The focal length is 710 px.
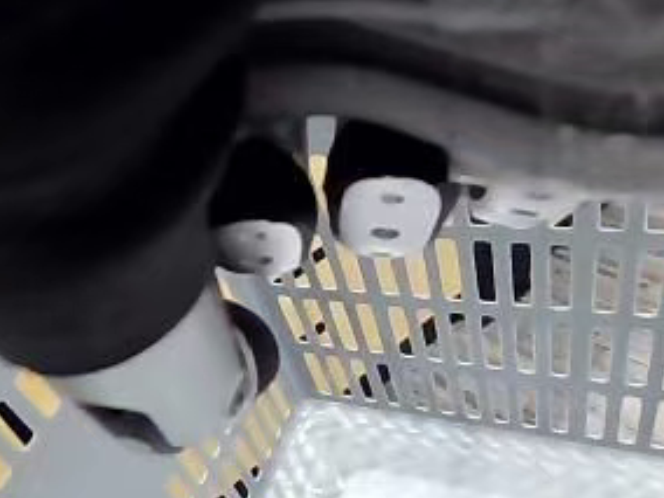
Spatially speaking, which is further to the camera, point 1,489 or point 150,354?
point 1,489

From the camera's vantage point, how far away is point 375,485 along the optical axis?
0.349 metres

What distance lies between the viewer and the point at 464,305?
330mm

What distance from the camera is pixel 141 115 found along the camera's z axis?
0.063 metres

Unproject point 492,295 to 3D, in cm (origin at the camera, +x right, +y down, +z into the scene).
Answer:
(7.1, 2.1, 32.7)

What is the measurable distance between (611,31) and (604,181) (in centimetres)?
1.9

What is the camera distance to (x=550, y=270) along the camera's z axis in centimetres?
27.7

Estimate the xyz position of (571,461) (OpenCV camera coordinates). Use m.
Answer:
(0.114, 0.103, 0.352)

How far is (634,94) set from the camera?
2.86 inches

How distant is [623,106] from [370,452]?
310 millimetres

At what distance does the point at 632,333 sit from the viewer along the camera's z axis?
0.292 m

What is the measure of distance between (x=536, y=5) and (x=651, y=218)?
21.6cm

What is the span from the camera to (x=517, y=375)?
33.7 cm

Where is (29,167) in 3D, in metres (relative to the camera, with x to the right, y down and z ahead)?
(-0.027, -0.007, 0.060)

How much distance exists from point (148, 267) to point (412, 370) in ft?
0.940

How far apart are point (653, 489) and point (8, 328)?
0.327 metres

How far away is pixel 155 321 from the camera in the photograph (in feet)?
0.271

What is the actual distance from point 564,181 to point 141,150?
0.047 m

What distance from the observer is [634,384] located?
30.8 cm

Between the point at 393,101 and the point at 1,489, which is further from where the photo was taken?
the point at 1,489
